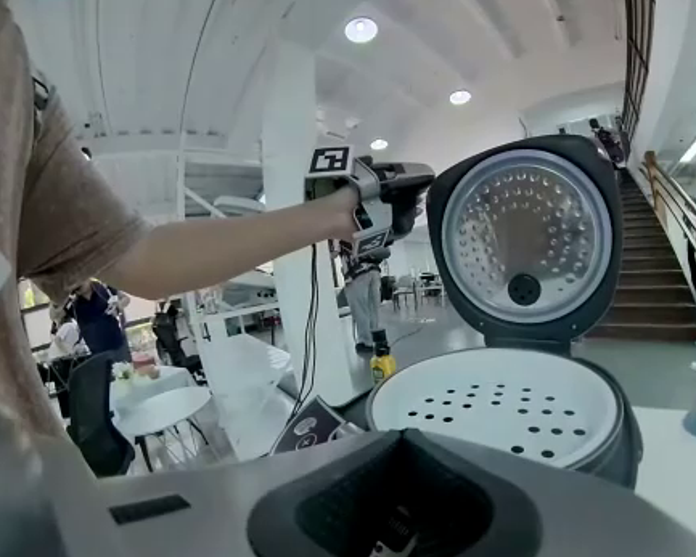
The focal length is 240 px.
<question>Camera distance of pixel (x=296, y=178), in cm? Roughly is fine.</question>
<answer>~131 cm</answer>
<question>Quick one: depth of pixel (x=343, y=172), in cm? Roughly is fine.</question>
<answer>~31 cm</answer>
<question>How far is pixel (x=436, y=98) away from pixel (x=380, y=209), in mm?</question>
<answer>~8043 mm</answer>
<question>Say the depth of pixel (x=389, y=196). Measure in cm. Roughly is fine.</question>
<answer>~36 cm</answer>
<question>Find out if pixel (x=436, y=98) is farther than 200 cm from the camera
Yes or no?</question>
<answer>Yes</answer>
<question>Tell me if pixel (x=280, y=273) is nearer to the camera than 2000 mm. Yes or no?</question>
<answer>Yes</answer>
